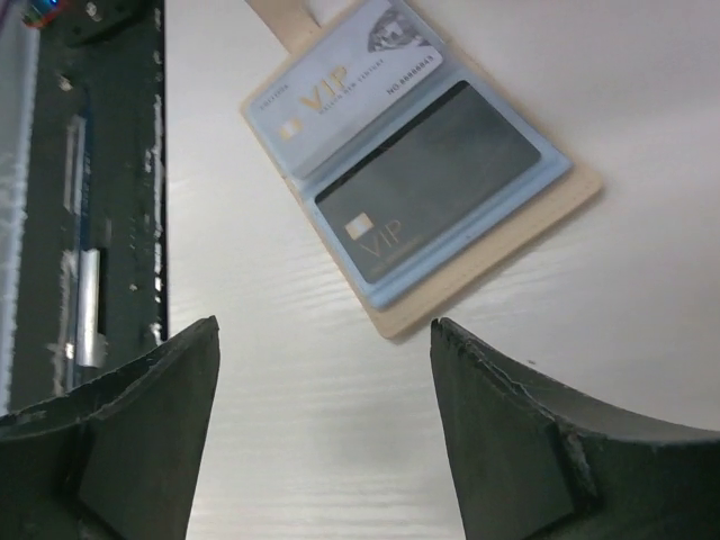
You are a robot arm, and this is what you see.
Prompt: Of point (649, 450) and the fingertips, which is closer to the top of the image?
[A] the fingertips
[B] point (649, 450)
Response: A

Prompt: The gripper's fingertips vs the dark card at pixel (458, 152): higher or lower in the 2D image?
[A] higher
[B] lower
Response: B

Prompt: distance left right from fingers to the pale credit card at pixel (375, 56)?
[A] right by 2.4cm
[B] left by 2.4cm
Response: A

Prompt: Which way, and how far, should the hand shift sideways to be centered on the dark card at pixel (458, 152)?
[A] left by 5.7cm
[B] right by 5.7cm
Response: B

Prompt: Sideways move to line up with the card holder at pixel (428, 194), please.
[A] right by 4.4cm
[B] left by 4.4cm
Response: A

